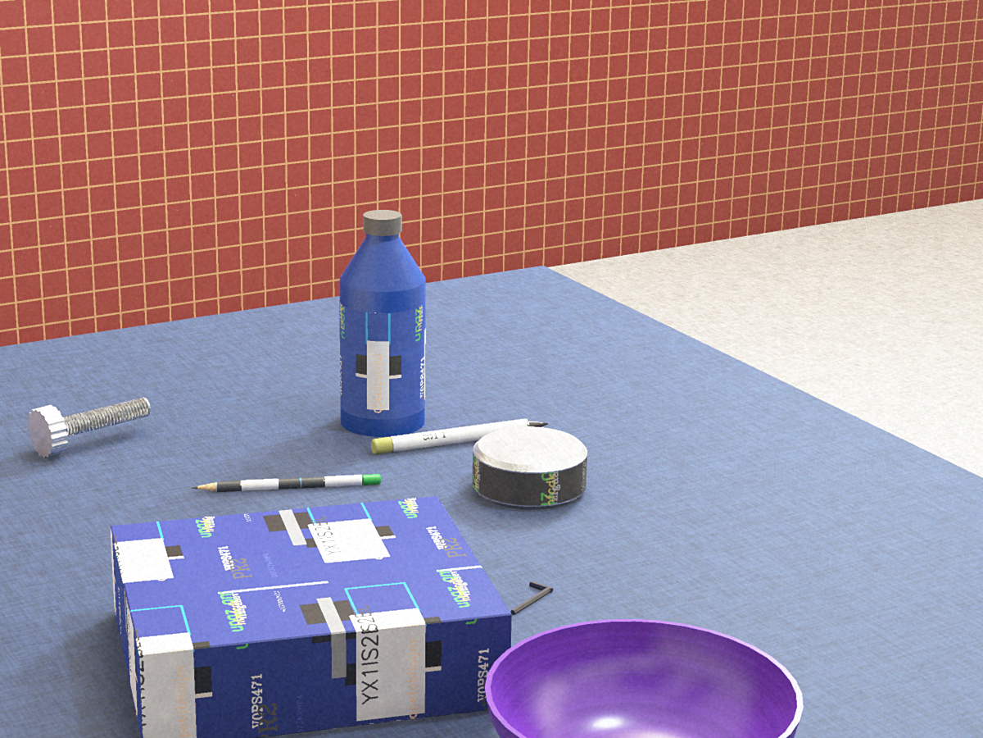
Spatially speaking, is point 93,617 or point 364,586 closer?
point 364,586

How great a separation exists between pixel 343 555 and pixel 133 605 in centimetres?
13.8

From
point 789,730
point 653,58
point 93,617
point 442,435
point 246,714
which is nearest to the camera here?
point 789,730

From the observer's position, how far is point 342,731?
1136 mm

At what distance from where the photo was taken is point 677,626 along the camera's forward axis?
1.146 metres

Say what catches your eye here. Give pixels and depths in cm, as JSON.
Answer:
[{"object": "bolt", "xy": [58, 429], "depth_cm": 150.4}, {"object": "bottle", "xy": [382, 334], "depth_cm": 154.4}]

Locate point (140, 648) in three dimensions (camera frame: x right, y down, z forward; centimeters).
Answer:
(-19.4, 15.4, 109.6)

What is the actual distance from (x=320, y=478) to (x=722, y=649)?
0.432 metres

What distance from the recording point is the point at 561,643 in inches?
44.88

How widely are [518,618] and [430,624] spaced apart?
15.3 cm

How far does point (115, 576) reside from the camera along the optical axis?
1234mm

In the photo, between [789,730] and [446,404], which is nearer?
[789,730]

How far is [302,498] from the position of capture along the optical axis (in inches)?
57.18

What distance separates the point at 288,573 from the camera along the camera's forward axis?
3.902ft

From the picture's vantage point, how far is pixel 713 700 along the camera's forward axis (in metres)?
1.131

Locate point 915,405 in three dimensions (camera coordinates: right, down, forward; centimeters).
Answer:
(85.4, 7.3, 398.9)

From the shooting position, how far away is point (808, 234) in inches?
204.69

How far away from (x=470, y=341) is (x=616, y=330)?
0.463ft
